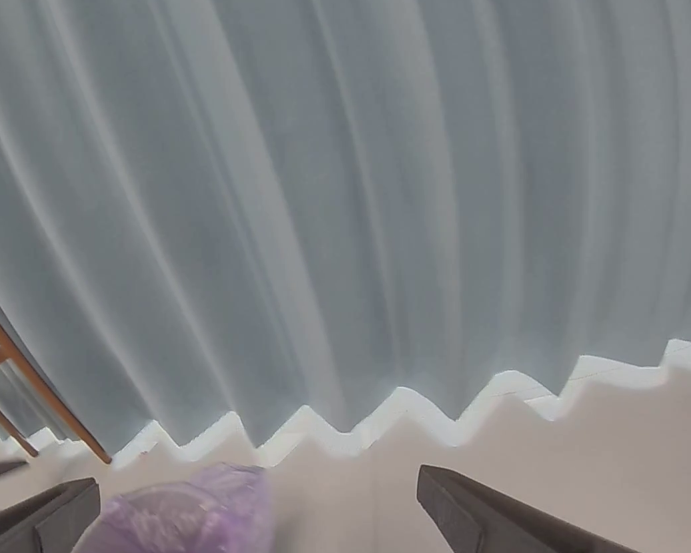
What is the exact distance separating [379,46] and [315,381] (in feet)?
1.664

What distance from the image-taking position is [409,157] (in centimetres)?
42.8

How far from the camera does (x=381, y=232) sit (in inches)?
20.91

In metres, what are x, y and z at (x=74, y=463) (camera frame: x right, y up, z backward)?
(-0.695, -0.492, -0.641)

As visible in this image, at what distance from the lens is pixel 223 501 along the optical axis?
296mm

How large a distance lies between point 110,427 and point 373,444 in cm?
60.2

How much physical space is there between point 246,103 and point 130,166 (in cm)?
17.5

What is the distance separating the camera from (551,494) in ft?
1.462

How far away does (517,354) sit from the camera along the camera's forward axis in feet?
2.024

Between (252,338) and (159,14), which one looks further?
(252,338)

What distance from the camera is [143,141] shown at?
0.395 m

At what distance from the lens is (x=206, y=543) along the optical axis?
269mm

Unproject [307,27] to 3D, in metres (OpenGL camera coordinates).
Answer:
(-0.033, 0.318, -0.393)

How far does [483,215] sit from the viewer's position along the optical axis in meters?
0.479

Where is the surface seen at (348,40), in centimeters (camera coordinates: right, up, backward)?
(1.6, 29.3, -39.4)

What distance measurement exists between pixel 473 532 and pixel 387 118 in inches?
17.04

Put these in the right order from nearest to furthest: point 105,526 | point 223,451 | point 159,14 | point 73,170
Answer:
point 105,526
point 159,14
point 73,170
point 223,451

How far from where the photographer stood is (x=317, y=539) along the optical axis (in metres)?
0.454

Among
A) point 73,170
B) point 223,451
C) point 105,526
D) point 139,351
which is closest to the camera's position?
point 105,526

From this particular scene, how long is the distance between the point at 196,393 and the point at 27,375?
0.373 meters

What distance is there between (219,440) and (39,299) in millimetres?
491

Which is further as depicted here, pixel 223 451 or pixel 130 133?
pixel 223 451
